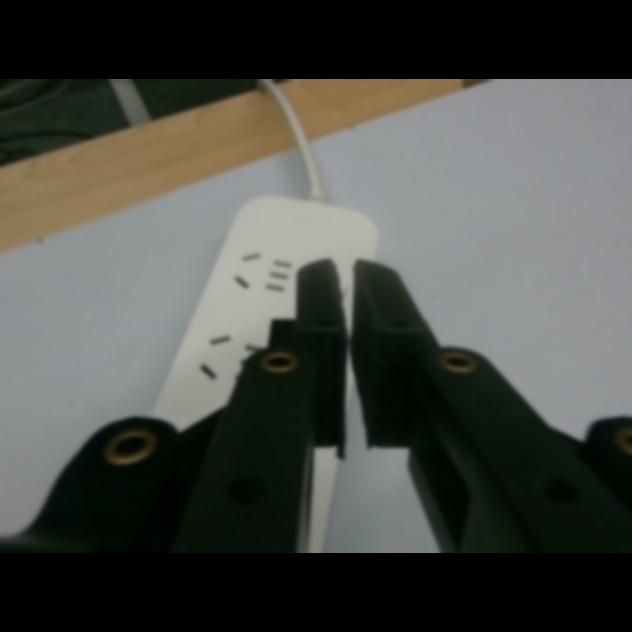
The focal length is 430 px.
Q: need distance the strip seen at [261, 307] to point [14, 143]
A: 1.602 m
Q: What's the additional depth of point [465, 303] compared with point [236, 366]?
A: 0.058 m
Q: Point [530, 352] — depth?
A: 0.205 m
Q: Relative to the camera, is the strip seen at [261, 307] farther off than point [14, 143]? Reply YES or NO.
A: NO
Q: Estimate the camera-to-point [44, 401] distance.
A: 0.183 m
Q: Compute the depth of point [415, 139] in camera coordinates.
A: 0.286 m
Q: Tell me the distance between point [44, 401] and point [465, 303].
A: 0.201 m
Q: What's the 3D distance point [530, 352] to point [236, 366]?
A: 0.140 m
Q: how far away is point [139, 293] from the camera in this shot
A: 0.214 m
